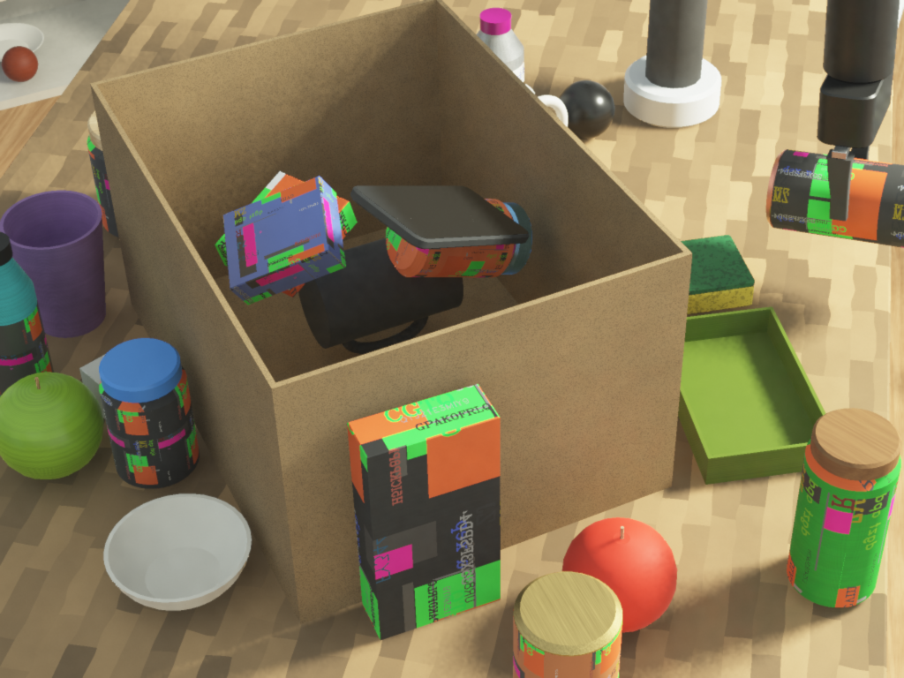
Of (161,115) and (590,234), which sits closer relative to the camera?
(590,234)

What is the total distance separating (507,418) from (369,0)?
843 mm

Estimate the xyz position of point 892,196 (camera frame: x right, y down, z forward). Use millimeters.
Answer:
(350, -113, 1316)

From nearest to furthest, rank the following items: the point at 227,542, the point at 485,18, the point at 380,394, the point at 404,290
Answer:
1. the point at 380,394
2. the point at 227,542
3. the point at 404,290
4. the point at 485,18

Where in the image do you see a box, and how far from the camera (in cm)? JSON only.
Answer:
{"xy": [427, 509], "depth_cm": 108.0}

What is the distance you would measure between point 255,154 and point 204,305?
0.29 meters

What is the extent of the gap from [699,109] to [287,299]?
466 millimetres

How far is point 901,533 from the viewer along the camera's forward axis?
7.260 ft

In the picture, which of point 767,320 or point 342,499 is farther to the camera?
point 767,320

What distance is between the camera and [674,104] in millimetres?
1605

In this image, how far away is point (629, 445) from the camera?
1199 mm

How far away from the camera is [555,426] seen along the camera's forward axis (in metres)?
1.15

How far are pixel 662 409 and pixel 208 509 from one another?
0.34 meters

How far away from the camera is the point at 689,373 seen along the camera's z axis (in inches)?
52.88

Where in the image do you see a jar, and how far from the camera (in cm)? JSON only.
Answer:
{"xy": [844, 507], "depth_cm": 108.6}

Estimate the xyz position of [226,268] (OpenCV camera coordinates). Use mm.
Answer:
(-197, -61, 1452)

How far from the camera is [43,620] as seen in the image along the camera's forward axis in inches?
45.79

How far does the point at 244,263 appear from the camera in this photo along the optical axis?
1.23 metres

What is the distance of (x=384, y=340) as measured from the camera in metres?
1.37
